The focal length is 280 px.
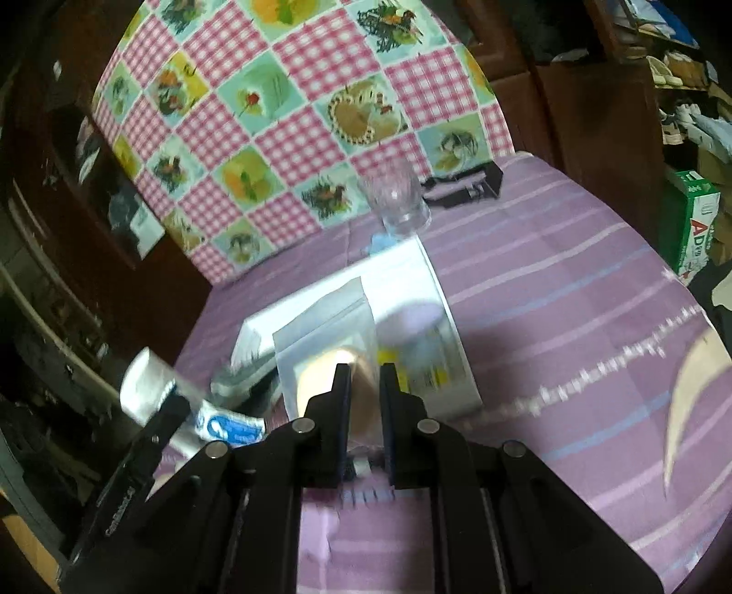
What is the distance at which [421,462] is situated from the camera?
0.07 meters

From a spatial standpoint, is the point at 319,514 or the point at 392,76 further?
the point at 392,76

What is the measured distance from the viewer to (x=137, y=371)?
0.22m

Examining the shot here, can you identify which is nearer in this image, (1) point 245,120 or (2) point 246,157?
(1) point 245,120

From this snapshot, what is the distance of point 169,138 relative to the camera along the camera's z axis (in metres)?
0.38

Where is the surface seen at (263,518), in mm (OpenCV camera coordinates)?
(-21, 47, 44)

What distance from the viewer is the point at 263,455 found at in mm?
65

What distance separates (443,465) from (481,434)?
133 mm

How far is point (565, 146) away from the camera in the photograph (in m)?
0.38

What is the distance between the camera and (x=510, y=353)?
0.20 m

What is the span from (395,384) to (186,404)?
14.9 cm

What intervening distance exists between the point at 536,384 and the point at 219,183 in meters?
0.59

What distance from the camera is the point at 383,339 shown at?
24.3 centimetres

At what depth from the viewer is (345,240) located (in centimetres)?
49.1

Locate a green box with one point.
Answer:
[693,220]

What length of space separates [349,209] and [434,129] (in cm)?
22.8

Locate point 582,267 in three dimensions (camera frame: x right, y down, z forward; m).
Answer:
(0.206, -0.032, 0.204)

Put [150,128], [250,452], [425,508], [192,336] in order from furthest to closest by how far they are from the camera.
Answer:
1. [192,336]
2. [150,128]
3. [425,508]
4. [250,452]

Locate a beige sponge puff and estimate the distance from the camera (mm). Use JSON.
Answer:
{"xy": [322, 376], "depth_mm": 134}
